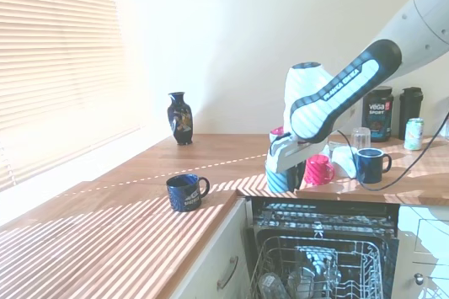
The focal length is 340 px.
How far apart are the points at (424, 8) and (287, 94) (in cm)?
32.8
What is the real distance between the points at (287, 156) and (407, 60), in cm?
36.1
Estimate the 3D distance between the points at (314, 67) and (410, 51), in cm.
22.9
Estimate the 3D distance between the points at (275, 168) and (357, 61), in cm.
32.9
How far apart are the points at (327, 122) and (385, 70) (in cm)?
14.0
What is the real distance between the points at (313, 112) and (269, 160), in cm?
21.2
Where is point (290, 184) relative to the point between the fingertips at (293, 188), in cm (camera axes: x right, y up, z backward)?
-1.1, 1.0, 1.4
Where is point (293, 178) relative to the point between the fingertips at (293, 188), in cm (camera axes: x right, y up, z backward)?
-0.5, 2.9, 4.5
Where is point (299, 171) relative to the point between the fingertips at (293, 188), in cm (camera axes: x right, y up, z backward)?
1.2, 4.7, 3.9
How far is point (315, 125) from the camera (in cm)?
66.3
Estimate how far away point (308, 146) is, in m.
0.884
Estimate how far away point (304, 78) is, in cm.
74.0
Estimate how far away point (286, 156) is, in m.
0.838
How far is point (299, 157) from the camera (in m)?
0.877
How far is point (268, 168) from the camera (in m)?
0.844
